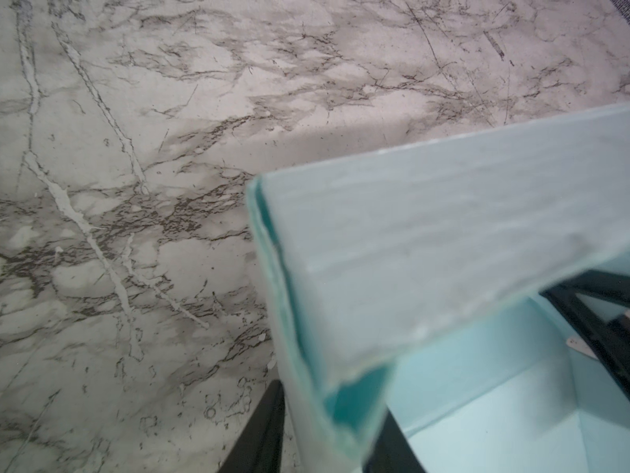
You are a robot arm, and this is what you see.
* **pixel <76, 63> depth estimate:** 22 cm.
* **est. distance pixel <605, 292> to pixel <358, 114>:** 21 cm.
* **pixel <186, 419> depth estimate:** 15 cm.
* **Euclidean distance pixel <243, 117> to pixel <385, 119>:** 13 cm.
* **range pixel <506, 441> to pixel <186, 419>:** 19 cm.
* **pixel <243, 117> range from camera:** 23 cm.
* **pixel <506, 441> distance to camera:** 15 cm.
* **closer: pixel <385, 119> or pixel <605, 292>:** Pixel <605, 292>.
